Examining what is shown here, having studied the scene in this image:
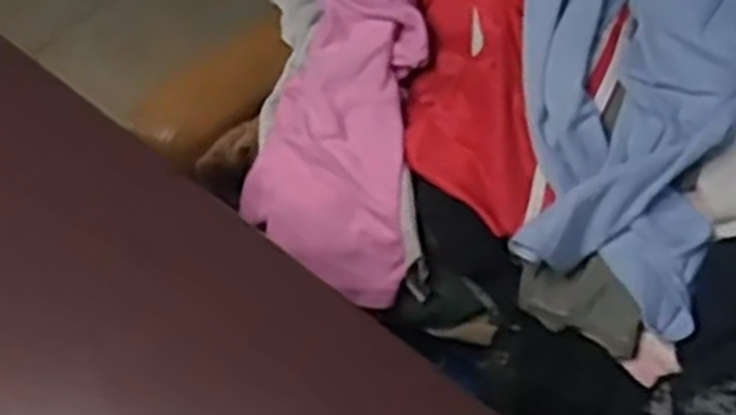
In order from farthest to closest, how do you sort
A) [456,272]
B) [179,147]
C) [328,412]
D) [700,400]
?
[179,147]
[456,272]
[700,400]
[328,412]

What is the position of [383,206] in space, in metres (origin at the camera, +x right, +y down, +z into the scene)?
(0.014, -0.002, 0.943)

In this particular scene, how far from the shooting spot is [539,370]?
35.21 inches

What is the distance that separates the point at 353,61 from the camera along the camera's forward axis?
3.200ft

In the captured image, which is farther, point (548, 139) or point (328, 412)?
point (548, 139)

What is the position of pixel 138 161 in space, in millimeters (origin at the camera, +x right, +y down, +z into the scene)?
(-169, -34, 729)

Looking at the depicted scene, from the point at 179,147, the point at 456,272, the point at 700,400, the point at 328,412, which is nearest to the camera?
the point at 328,412

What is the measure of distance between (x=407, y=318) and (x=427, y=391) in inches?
12.82

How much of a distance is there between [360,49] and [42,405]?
480 millimetres

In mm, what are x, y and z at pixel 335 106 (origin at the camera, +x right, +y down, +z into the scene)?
(-31, -97, 957)

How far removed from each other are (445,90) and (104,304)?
423 millimetres

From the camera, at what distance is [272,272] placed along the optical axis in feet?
2.262

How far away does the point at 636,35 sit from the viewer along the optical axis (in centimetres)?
87.2

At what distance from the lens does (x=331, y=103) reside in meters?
0.950

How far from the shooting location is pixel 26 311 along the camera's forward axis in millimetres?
671

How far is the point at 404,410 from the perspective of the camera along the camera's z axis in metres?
0.644

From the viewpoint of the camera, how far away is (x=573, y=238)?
2.823ft

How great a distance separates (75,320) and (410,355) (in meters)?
0.225

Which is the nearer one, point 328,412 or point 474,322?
point 328,412

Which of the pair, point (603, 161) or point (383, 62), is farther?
point (383, 62)

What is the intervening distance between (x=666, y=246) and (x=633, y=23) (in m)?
0.193

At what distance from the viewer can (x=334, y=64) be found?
0.977 meters

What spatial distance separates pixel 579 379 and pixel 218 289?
1.228ft
